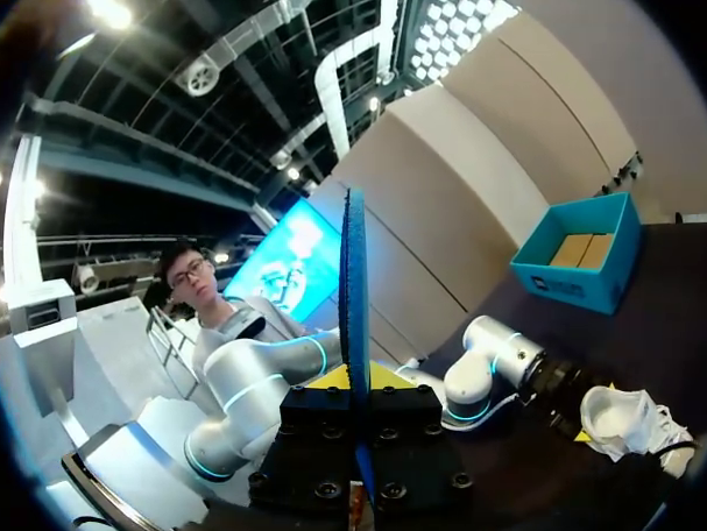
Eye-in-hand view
> I want the one farther from the camera, the point at [488, 432] or the point at [281, 196].
point at [281, 196]
> distance from camera to the point at [336, 147]? [feet] Round it.
25
> At what distance from the camera does the point at [274, 163] appear? [feet] Round it.
23
> Tell me if the point at [458, 171] is nearer to the camera than 9 ft.
Yes
> From the camera's point of view, is the point at [389, 214] or the point at [221, 125] farther away?
point at [221, 125]
> I'm wondering how far the point at [274, 163] is from the point at [458, 171]. [feet] Round it.
23
> How much is the distance from the point at [488, 432] to the point at [281, 196]? [feet] Round it.
29
